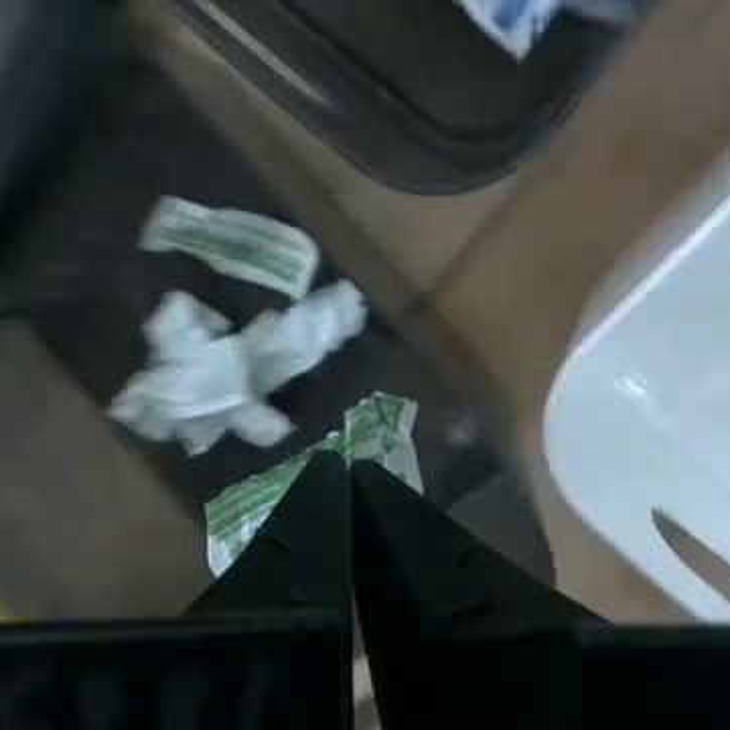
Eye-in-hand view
Is the green strip narrow enough to fit between fingers that open to 4.5cm? Answer yes or no.
Yes.

In the image, does the crumpled white packet appear up or down from the green strip?
Down.

Does the green strip have to move left or right to be centred horizontally in the picture?
Right.

hey, quick one: which side does the crumpled white packet need to scoot toward to be centred horizontally in the picture?
Right.

